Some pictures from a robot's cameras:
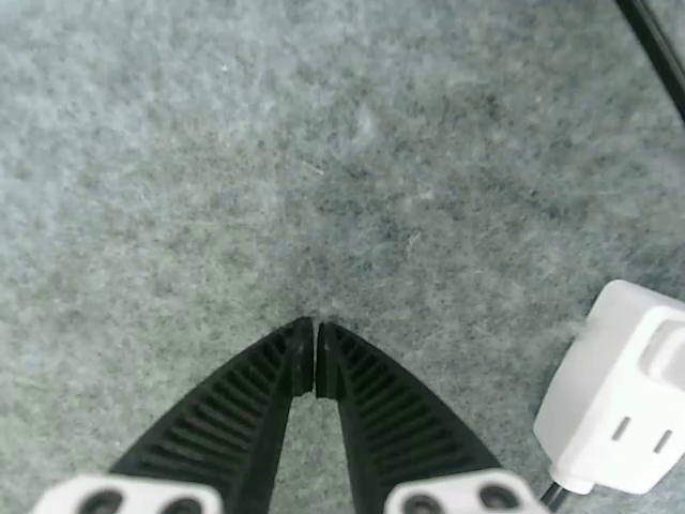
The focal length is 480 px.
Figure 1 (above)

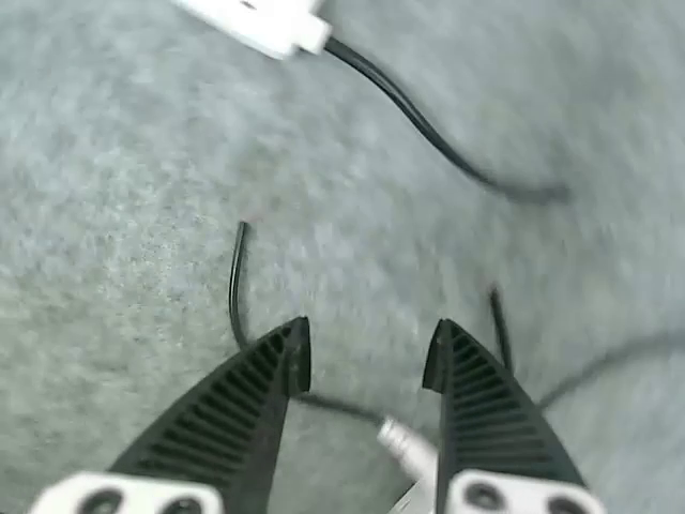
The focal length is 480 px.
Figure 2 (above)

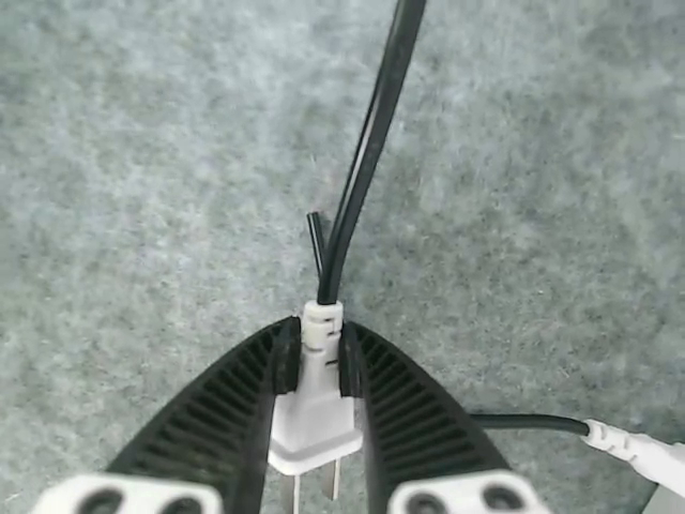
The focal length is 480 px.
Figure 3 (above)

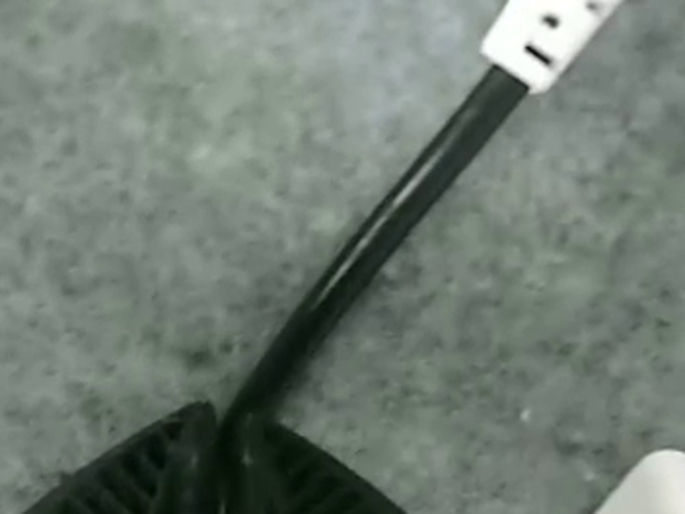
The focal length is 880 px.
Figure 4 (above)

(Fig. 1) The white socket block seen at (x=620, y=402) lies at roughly 11.5 centimeters from the camera.
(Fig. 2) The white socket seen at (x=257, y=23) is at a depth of 16.6 centimeters.
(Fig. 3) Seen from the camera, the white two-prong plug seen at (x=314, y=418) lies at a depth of 12.7 centimeters.
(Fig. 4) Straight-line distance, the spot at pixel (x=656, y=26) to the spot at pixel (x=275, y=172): 4.5 centimeters.
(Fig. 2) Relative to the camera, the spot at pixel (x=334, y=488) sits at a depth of 22.9 centimeters.
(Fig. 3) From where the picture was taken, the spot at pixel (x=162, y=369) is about 15.1 centimeters away.
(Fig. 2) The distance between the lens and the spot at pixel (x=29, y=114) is 17.5 centimeters.
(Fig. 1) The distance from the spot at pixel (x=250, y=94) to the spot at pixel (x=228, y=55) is 0.9 centimeters.
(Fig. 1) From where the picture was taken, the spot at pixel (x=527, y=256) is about 12.3 centimeters away.
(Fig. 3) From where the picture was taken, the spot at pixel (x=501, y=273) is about 14.9 centimeters away.
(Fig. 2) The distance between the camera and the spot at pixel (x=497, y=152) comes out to 20.9 centimeters.
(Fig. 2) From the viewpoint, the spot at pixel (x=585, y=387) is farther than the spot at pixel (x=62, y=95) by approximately 6.7 centimeters.
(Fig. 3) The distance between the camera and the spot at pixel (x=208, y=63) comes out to 13.2 centimeters.
